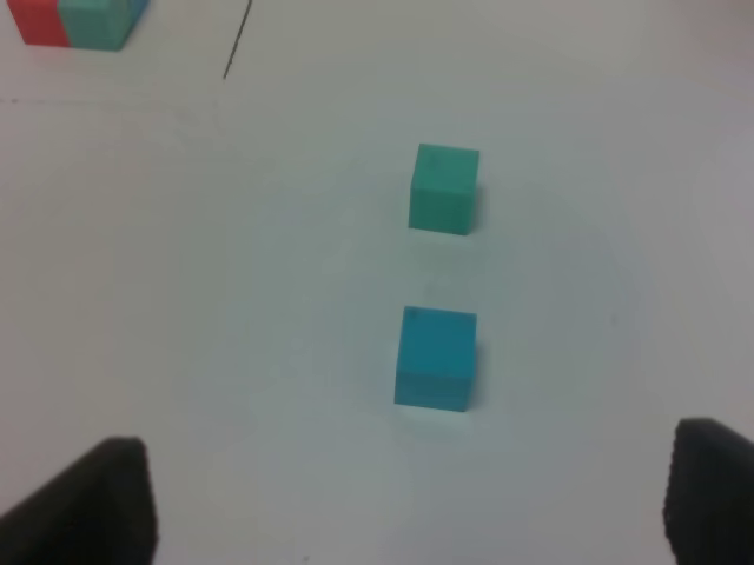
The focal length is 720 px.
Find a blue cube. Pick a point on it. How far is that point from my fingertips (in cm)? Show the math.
Where the fingertips would meet: pixel (394, 462), depth ≈ 12.0 cm
Blue cube: pixel (436, 373), depth ≈ 38.0 cm
Forward = object depth - fingertip depth = 38.0 - 12.0 = 26.0 cm
Right of the fingertips ≈ 2.8 cm
Down from the fingertips ≈ 1.8 cm
Straight-line distance = √(forward² + right² + down²) = √(26.0² + 2.8² + 1.8²) = 26.2 cm
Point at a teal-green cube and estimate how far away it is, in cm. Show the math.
Position in the image: (443, 185)
Opposite edges: (438, 231), (449, 147)
Size in the image = √((449 - 438)² + (231 - 147)²) = 85 px
Actual size ≈ 5.7 cm
Distance = focal length · actual size / size in the image = 720 · 5.7 / 85 = 48.3 cm
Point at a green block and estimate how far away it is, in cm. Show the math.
Position in the image: (98, 24)
Opposite edges: (64, 25), (131, 25)
Size in the image = 131 - 64 = 67 px
Actual size ≈ 5.3 cm
Distance = focal length · actual size / size in the image = 720 · 5.3 / 67 = 57.0 cm
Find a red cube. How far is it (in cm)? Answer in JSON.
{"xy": [38, 20], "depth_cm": 58.6}
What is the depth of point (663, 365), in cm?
43.2
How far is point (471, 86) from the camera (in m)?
0.59
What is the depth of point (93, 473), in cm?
10.1
